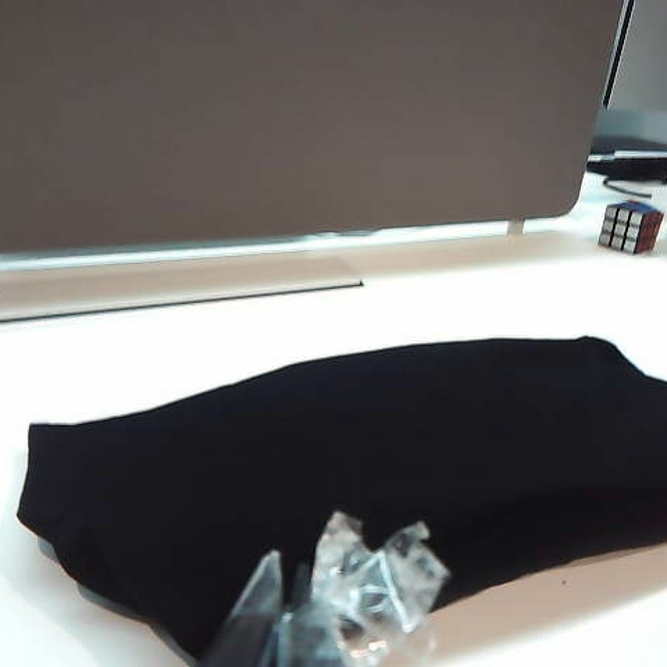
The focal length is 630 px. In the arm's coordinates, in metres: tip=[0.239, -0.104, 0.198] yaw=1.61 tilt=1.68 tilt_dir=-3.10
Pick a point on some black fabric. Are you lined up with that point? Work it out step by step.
Black fabric: at (539, 455)
Spot straight below the gripper: below the picture
Error right in the picture ≈ 0.135 m
Error up in the picture ≈ 0.276 m
Picture right, in the arm's axes = (cos(yaw), sin(yaw)) = (cos(1.61), sin(1.61)) = (-0.039, 0.999)
Picture up, in the arm's axes = (-sin(yaw), cos(yaw)) = (-0.999, -0.039)
Move = error right × picture right + error up × picture up = 0.135 × (-0.039, 0.999) + 0.276 × (-0.999, -0.039) = (-0.281, 0.124) m
Goal = tip + move = (0.239, -0.104) + (-0.281, 0.124) = (-0.042, 0.020) m
Distance to move = √((-0.281)² + 0.124²) = 0.307 m
Lined up (within 0.02 m)? 0.307 ≥ 0.02, so no
